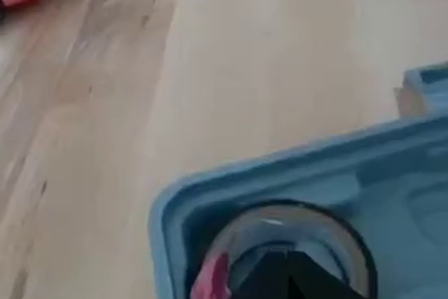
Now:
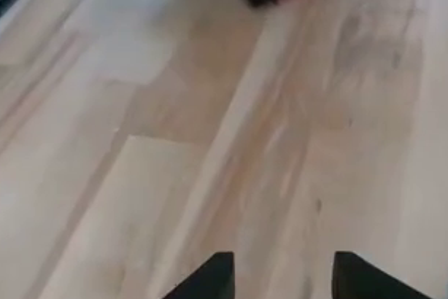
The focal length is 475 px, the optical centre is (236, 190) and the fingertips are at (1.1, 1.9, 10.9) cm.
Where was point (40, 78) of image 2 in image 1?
out of view
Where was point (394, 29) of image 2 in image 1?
out of view
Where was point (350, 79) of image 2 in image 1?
[94, 48]
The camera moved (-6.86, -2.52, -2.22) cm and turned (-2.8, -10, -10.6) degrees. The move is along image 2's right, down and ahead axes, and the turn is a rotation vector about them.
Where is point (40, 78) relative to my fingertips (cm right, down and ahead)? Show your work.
Match in image 1: out of view, so can't triangulate
Depth ≈ 27.1 cm
Right of the camera = (x - centre x) · depth / focal length = (40 - 236) · 27.1 / 475 = -11.2 cm
Down from the camera = (y - centre y) · depth / focal length = (78 - 190) · 27.1 / 475 = -6.4 cm
Offset = (right, down, depth) - fingertips = (-11.2, -6.4, 27.1) - (1.1, 1.9, 10.9) = (-12.3, -8.3, 16.2) cm
Would the fingertips close on that exact spot? no
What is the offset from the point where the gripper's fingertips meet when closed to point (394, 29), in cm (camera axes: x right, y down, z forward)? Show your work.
Match in image 1: out of view, so can't triangulate
Depth ≈ 25.1 cm
Right of the camera = (x - centre x) · depth / focal length = (394 - 236) · 25.1 / 475 = 8.3 cm
Down from the camera = (y - centre y) · depth / focal length = (29 - 190) · 25.1 / 475 = -8.5 cm
Offset = (right, down, depth) - fingertips = (8.3, -8.5, 25.1) - (1.1, 1.9, 10.9) = (7.2, -10.4, 14.2) cm
Would the fingertips close on that exact spot? no
